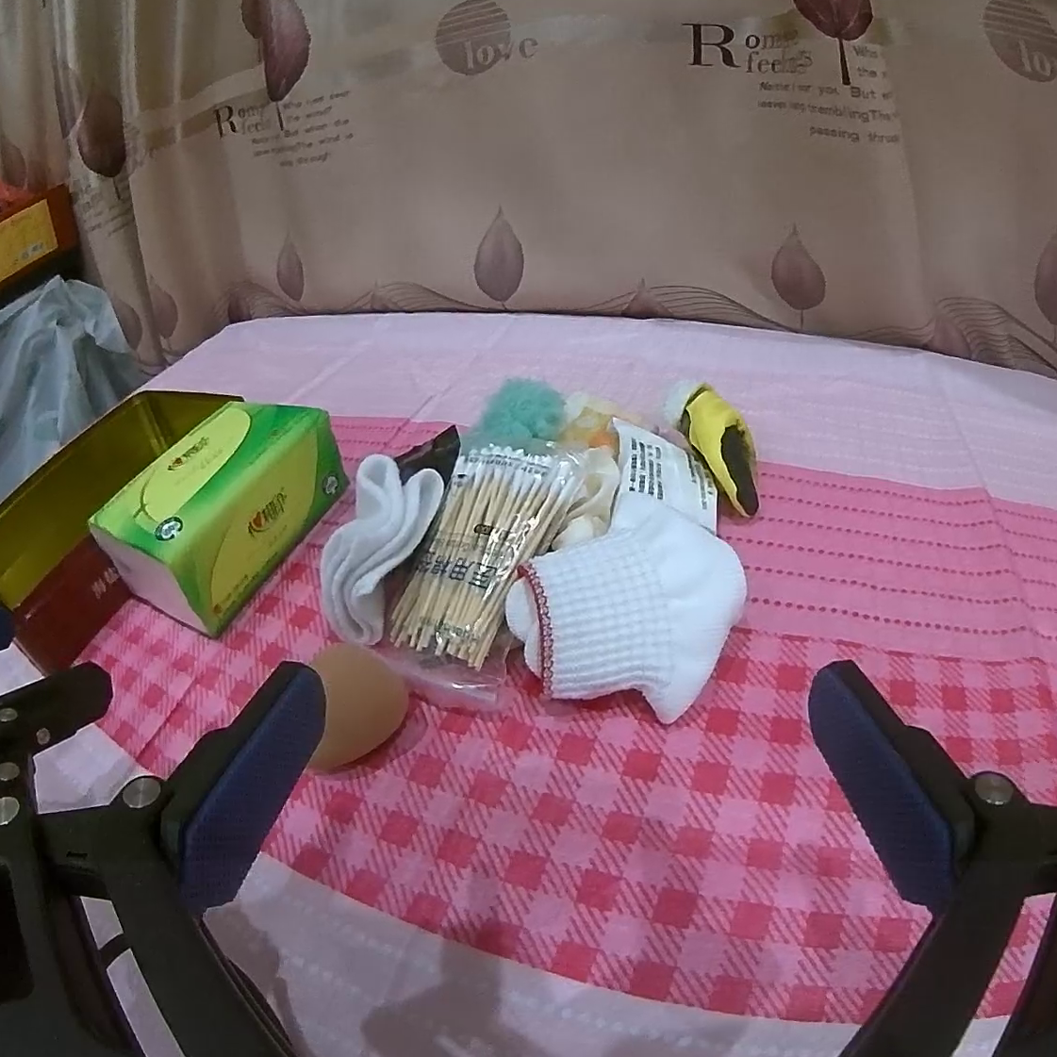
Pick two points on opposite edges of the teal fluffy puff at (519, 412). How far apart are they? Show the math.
True size ≈ 4.5 cm
Edges: (483, 412), (563, 414)
Apparent size = √((563 − 483)² + (414 − 412)²) = 80 px
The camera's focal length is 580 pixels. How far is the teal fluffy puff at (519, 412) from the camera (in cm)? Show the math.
Depth = focal length × true size / apparent size = 580 × 4.5 / 80 = 32.6 cm
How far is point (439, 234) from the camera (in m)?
0.534
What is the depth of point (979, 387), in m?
0.401
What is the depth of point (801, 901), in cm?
14.8
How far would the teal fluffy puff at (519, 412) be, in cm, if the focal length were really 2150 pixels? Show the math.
Depth = focal length × true size / apparent size = 2150 × 4.5 / 80 = 120.9 cm
